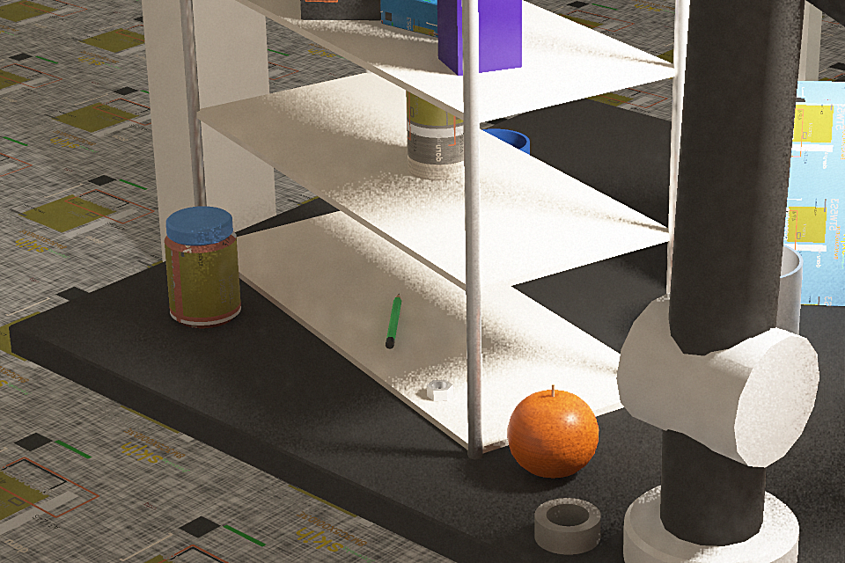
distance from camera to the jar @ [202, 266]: 1.84 meters
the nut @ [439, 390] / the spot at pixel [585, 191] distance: 0.21 meters
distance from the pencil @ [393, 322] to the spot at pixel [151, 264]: 1.69 meters
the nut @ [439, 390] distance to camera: 1.72 meters
